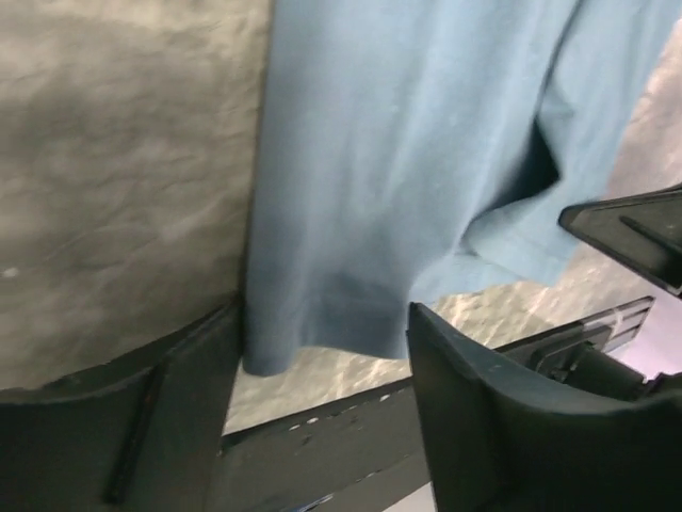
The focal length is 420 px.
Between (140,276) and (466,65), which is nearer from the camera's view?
(140,276)

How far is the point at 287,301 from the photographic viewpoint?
0.156 metres

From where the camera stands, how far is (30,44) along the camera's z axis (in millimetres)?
88

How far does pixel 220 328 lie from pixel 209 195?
0.132 ft

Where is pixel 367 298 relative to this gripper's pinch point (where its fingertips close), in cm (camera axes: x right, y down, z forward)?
(1.8, 0.0, 3.4)

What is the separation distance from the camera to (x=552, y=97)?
212 millimetres

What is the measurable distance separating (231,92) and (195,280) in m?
0.060

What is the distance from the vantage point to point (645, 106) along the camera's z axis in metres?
0.304

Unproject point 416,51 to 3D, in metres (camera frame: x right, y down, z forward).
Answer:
(0.027, -0.074, 0.148)

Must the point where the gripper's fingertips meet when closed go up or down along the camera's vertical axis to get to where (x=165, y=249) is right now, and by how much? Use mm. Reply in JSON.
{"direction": "up", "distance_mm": 21}

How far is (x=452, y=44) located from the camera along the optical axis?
0.511 ft

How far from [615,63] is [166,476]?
286 mm

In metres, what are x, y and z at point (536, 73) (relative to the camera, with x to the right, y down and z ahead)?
(0.094, -0.089, 0.197)

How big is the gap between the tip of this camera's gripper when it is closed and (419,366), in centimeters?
4.1

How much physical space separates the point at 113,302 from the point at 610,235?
280 mm

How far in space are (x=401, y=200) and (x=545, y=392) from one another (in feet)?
0.375

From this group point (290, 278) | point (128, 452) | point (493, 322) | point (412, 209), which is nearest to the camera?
point (128, 452)

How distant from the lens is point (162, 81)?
106 mm

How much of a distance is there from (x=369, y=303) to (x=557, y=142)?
0.456ft

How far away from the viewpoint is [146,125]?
10.8 centimetres

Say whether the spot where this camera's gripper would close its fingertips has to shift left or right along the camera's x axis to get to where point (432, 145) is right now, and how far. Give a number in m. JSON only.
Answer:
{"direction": "right", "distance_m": 0.044}

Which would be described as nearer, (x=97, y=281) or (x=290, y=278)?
(x=97, y=281)

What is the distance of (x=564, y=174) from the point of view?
239 millimetres

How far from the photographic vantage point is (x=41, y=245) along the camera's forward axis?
0.105 meters

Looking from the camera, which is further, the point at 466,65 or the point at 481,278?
the point at 481,278

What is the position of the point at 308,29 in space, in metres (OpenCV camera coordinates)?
(-0.009, -0.067, 0.122)

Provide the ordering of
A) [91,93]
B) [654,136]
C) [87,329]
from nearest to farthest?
[91,93], [87,329], [654,136]
